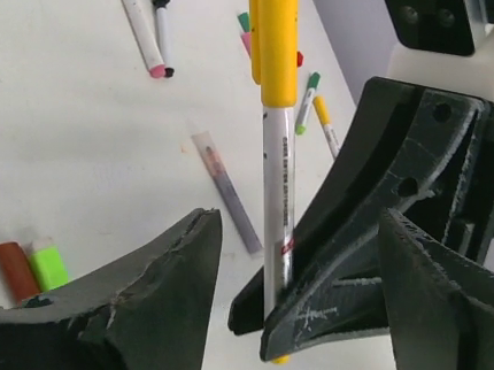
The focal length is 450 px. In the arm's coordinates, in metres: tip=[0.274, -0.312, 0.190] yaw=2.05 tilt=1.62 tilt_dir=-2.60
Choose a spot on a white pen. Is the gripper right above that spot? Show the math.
White pen: pixel (277, 195)
Going straight down, the gripper lands at: (287, 225)
Offset right in the picture ≈ -0.011 m
Offset up in the picture ≈ 0.002 m
Picture right, in the arm's axes = (cos(yaw), sin(yaw)) = (cos(2.05), sin(2.05)) = (-0.461, 0.887)
Picture up, in the arm's axes = (-sin(yaw), cos(yaw)) = (-0.887, -0.461)
Move = offset right * picture right + offset up * picture up = -0.011 * (-0.461, 0.887) + 0.002 * (-0.887, -0.461) = (0.003, -0.011) m
New position = tip + move = (0.274, -0.312) + (0.003, -0.011) = (0.277, -0.323) m
Length of the move = sqrt(0.003^2 + (-0.011)^2) = 0.011 m
Lined up (within 0.02 m)? 0.011 < 0.02, so yes
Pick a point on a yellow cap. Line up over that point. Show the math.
Yellow cap: pixel (272, 35)
Going straight down, the gripper lands at: (287, 225)
Offset right in the picture ≈ -0.047 m
Offset up in the picture ≈ 0.025 m
Picture right, in the arm's axes = (cos(yaw), sin(yaw)) = (cos(2.05), sin(2.05)) = (-0.461, 0.887)
Picture up, in the arm's axes = (-sin(yaw), cos(yaw)) = (-0.887, -0.461)
Move = offset right * picture right + offset up * picture up = -0.047 * (-0.461, 0.887) + 0.025 * (-0.887, -0.461) = (-0.001, -0.053) m
New position = tip + move = (0.274, -0.312) + (-0.001, -0.053) = (0.273, -0.365) m
Length of the move = sqrt((-0.001)^2 + (-0.053)^2) = 0.053 m
Already lined up (within 0.02 m)? 0.053 >= 0.02, so no
